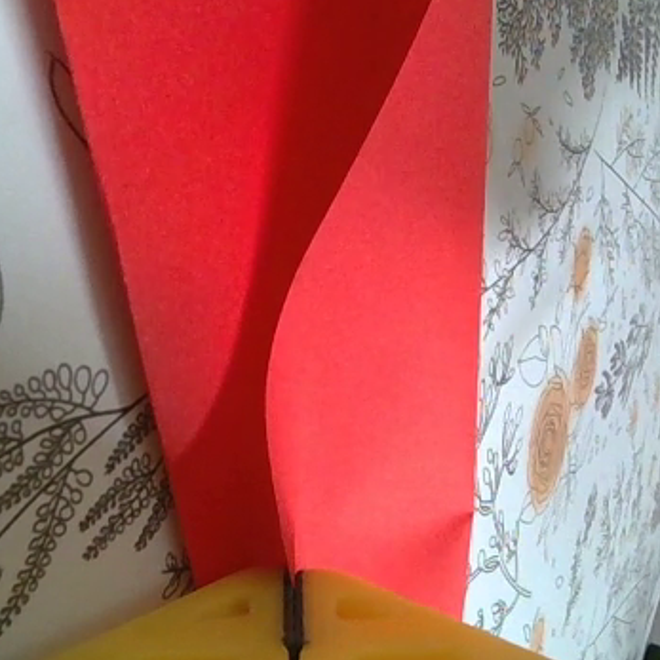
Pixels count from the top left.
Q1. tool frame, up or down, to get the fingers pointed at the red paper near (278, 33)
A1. up

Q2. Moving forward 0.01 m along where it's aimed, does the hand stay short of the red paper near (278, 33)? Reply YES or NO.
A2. YES

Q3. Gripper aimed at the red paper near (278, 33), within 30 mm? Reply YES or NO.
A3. NO

